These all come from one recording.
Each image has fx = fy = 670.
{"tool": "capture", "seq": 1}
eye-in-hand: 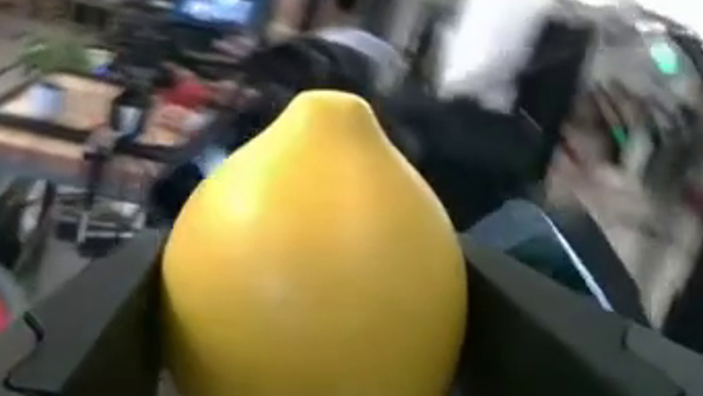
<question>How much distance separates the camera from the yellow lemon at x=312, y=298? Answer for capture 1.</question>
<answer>8.5 centimetres.</answer>
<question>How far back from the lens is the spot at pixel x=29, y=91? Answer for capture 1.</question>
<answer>186.8 centimetres.</answer>
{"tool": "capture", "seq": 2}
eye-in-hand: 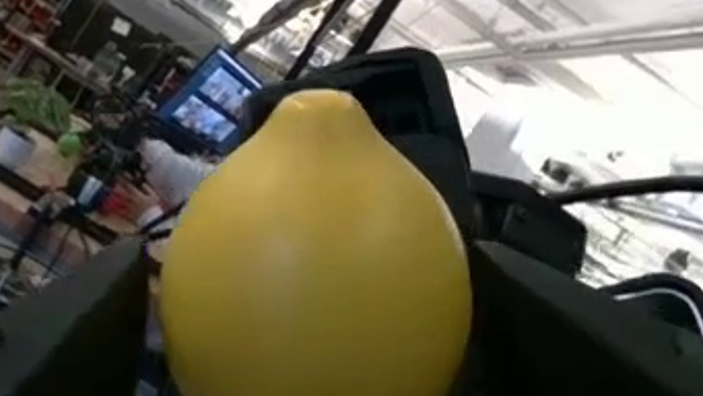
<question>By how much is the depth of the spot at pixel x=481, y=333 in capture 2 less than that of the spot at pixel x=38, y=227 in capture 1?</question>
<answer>239.3 centimetres.</answer>
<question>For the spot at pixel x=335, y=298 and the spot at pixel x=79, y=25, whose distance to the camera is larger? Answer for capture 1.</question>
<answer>The spot at pixel x=79, y=25.</answer>
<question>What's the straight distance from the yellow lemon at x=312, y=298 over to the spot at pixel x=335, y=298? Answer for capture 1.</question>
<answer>0.3 centimetres.</answer>
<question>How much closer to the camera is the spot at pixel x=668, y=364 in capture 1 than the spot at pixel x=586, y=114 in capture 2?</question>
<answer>472.4 centimetres.</answer>
